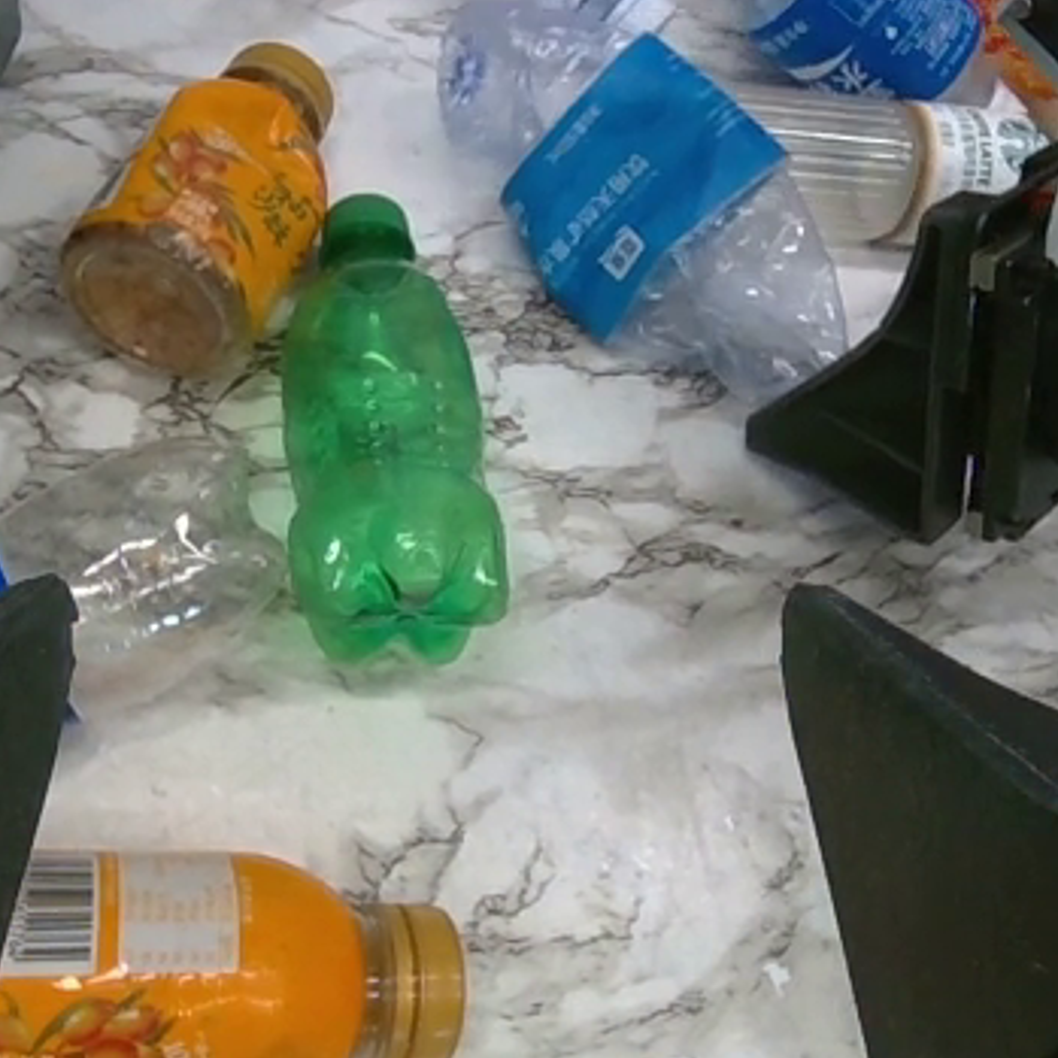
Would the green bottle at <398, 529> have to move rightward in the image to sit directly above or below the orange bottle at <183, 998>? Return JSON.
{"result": "no"}

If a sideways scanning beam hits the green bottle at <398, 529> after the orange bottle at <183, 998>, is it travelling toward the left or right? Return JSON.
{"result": "right"}

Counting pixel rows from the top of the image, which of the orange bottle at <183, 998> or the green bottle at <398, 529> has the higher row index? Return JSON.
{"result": "the orange bottle"}

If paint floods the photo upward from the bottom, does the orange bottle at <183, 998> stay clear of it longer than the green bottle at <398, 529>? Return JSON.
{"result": "no"}

